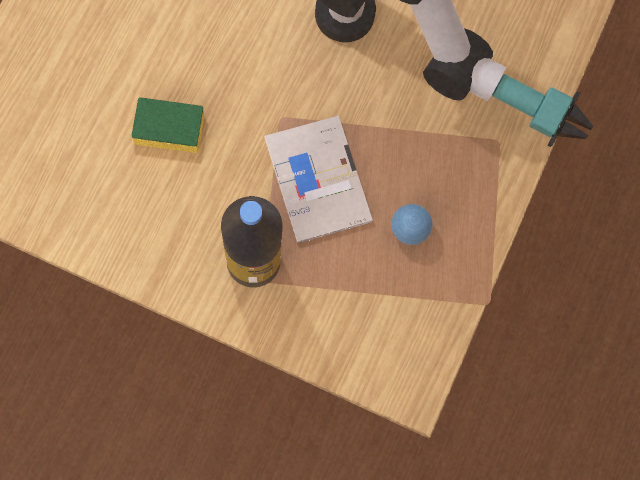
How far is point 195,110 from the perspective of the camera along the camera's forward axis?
1829 millimetres

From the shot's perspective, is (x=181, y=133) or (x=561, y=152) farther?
(x=561, y=152)

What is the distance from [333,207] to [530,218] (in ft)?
2.718

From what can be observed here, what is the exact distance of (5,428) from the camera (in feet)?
7.734

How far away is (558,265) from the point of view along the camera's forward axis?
8.195ft

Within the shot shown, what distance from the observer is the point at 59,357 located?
239.8 cm

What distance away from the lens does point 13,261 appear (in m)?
2.442

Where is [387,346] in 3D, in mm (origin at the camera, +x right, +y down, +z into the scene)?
(109, 171, 1792)

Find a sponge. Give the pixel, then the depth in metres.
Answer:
(168, 125), 1.821 metres

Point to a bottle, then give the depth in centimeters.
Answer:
(252,240), 155.4 centimeters

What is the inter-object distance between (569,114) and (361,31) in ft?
1.256

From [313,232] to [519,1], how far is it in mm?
557

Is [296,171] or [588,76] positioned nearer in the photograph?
[296,171]

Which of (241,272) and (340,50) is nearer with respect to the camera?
(241,272)

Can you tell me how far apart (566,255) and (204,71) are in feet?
3.355

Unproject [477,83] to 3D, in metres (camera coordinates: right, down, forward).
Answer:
(0.247, -0.245, 1.746)

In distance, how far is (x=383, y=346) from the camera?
1792 millimetres

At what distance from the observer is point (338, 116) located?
73.44 inches

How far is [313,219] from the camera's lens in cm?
182.1
